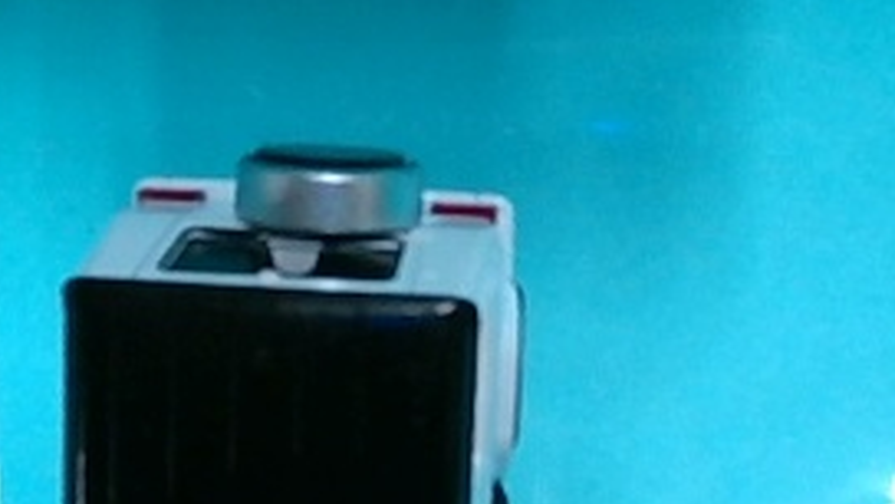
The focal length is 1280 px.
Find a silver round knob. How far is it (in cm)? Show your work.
Location: (294, 189)
Endpoints: (238, 191), (422, 191)
Apparent span = 422 - 238 = 184 px
Physical span ~ 2.1 cm
Distance = focal length * physical span / apparent span = 1280 * 2.1 / 184 = 14.6 cm
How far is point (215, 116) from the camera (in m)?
0.205
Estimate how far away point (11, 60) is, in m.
0.209
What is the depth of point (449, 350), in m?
0.130
